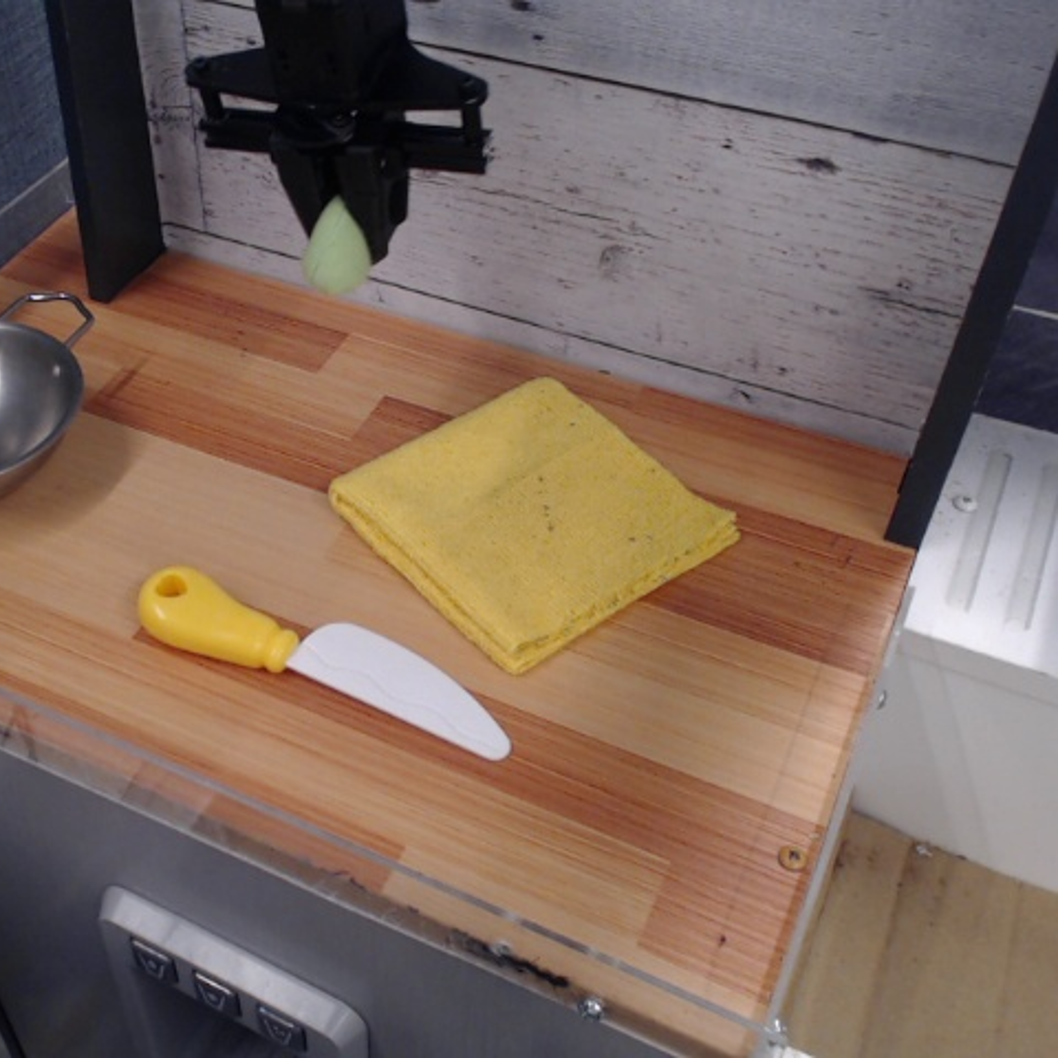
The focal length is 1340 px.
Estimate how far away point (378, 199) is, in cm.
43.9
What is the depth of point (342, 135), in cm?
43.5
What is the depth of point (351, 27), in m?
0.40
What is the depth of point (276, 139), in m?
0.43
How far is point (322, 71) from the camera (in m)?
0.41
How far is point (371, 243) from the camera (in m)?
0.46
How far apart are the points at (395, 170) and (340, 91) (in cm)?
3.5
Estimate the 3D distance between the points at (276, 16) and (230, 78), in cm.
4.0
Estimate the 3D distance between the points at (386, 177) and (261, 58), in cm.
5.7
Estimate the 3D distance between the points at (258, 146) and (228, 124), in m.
0.01
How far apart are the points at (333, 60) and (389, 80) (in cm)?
2.3
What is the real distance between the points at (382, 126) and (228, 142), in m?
0.06
